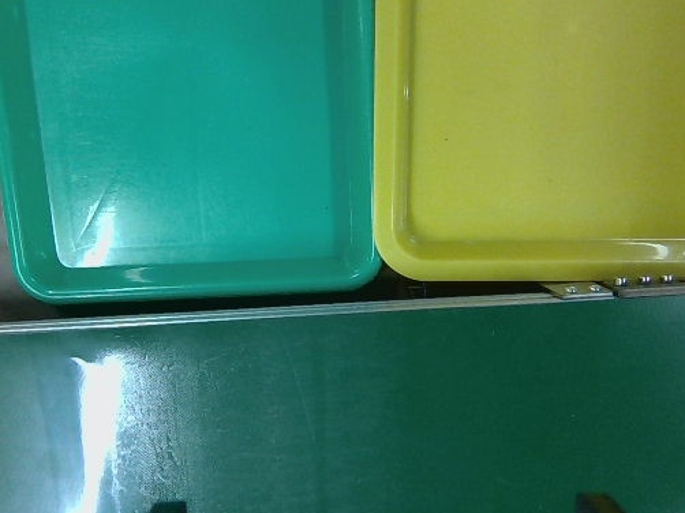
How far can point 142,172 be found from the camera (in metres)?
0.438

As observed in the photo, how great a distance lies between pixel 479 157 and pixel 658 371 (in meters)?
0.179

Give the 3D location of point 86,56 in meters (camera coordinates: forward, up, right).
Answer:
(0.425, 0.133, -0.171)

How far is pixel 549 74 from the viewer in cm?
43.0

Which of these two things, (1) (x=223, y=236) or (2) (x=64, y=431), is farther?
(1) (x=223, y=236)

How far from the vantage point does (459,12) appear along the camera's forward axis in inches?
16.62

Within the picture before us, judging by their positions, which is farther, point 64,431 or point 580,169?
point 580,169

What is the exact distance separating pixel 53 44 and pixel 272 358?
0.835 feet

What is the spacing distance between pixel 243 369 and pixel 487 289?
0.173m

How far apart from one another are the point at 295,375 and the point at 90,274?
167 millimetres

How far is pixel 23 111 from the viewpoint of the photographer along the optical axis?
423mm

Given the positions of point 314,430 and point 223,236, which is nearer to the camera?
point 314,430

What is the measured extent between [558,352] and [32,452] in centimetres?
33.9

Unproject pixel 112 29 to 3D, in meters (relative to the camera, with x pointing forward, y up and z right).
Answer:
(0.423, 0.150, -0.152)

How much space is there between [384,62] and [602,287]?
196 mm

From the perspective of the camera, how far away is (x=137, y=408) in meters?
0.395

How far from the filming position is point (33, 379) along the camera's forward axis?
0.391 meters

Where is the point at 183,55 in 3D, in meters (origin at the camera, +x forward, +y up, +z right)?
(0.426, 0.134, -0.106)

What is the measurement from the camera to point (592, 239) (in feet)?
1.476

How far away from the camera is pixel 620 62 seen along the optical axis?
43.0cm

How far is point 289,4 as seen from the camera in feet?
1.382
